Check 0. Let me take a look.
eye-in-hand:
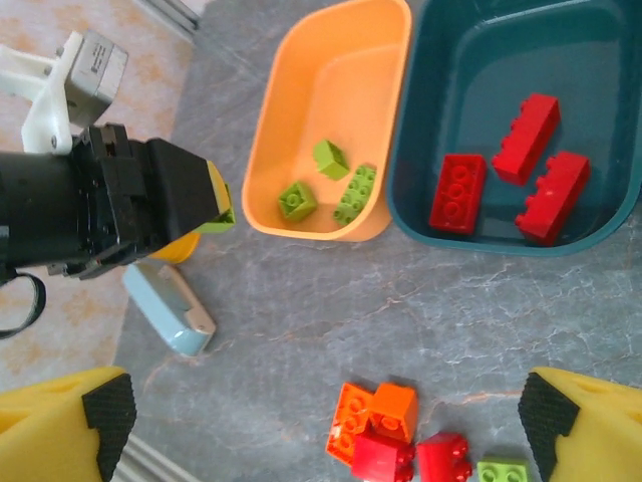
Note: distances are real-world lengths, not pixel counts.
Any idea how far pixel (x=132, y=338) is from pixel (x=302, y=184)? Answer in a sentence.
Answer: A straight line from pixel (x=132, y=338) to pixel (x=302, y=184) would be 37.0 cm long.
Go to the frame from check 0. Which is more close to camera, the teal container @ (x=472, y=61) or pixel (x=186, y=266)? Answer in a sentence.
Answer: Comparing the teal container @ (x=472, y=61) and pixel (x=186, y=266), the smaller distance from the camera belongs to the teal container @ (x=472, y=61).
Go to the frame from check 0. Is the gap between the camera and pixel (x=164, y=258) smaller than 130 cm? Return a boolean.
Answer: True
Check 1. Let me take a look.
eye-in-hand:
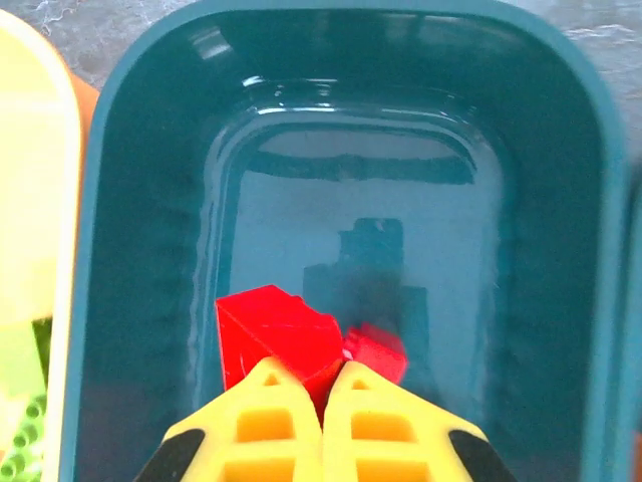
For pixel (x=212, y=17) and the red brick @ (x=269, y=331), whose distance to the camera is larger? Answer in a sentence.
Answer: Measured from the camera, the farther of pixel (x=212, y=17) and the red brick @ (x=269, y=331) is pixel (x=212, y=17).
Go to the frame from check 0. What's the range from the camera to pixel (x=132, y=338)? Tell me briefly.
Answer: The range from the camera to pixel (x=132, y=338) is 58.5 cm.
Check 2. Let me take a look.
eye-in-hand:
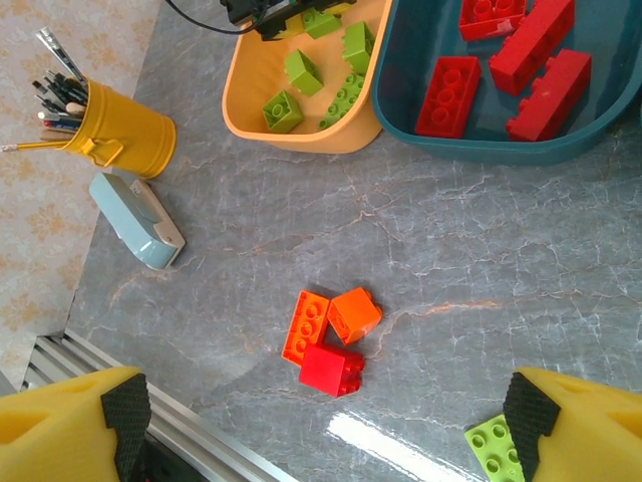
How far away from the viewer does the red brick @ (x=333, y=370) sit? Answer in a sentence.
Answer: The distance between the lens and the red brick @ (x=333, y=370) is 30.6 cm.
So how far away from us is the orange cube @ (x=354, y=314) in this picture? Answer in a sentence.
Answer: The range from the camera to the orange cube @ (x=354, y=314) is 31.3 cm.
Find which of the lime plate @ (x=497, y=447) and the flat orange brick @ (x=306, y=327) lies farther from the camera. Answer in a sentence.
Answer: Of the pair the lime plate @ (x=497, y=447) and the flat orange brick @ (x=306, y=327), the one farther out is the flat orange brick.
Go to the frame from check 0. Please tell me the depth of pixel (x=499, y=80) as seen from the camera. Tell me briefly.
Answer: Measured from the camera, pixel (x=499, y=80) is 35.0 cm away.
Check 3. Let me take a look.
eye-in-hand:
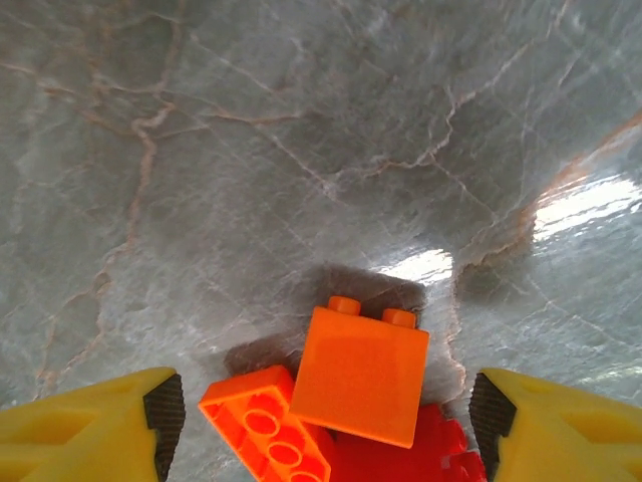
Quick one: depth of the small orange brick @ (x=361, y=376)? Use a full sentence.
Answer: The distance from the camera to the small orange brick @ (x=361, y=376) comes out to 10.0 cm.
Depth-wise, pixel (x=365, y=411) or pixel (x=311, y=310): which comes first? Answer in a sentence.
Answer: Between pixel (x=311, y=310) and pixel (x=365, y=411), the nearer to the camera turns out to be pixel (x=365, y=411).
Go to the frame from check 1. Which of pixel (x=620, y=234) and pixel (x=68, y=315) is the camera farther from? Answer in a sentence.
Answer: Between pixel (x=620, y=234) and pixel (x=68, y=315), the greater distance from the camera belongs to pixel (x=68, y=315).
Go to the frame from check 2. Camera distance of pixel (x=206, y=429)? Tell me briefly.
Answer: From the lens, pixel (x=206, y=429) is about 40.4 cm away.
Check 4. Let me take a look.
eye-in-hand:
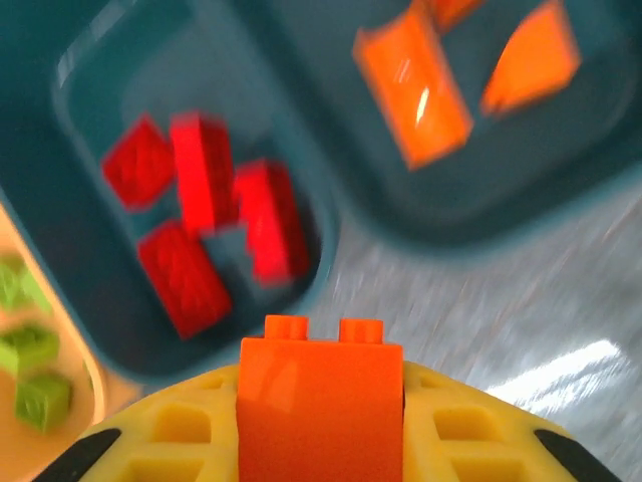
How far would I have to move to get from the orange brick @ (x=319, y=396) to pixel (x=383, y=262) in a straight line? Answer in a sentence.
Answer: Measured point to point, the orange brick @ (x=319, y=396) and pixel (x=383, y=262) are 17.2 cm apart.
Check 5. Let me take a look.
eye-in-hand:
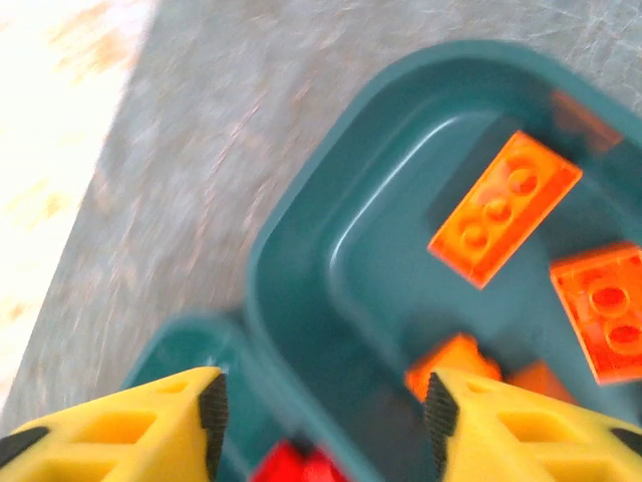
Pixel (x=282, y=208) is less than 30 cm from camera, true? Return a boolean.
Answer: True
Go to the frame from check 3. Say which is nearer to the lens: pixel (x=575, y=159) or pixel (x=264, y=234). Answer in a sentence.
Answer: In the depth comparison of pixel (x=575, y=159) and pixel (x=264, y=234), the closer one is pixel (x=575, y=159).
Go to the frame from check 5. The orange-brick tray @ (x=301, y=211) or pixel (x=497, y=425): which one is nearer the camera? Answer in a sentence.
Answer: Looking at the orange-brick tray @ (x=301, y=211) and pixel (x=497, y=425), the camera sits closer to pixel (x=497, y=425).
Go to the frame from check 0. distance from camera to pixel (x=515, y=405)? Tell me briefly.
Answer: The camera depth at pixel (x=515, y=405) is 29.0 cm.
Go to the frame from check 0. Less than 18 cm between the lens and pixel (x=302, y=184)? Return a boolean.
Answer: False
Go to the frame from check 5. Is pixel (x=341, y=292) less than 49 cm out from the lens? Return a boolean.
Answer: True
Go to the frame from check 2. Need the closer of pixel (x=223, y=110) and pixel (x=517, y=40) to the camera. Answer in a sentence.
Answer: Of the two, pixel (x=223, y=110) and pixel (x=517, y=40), the one nearest the camera is pixel (x=517, y=40).
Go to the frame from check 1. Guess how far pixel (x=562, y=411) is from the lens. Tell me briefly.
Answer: The camera depth at pixel (x=562, y=411) is 12.2 cm.
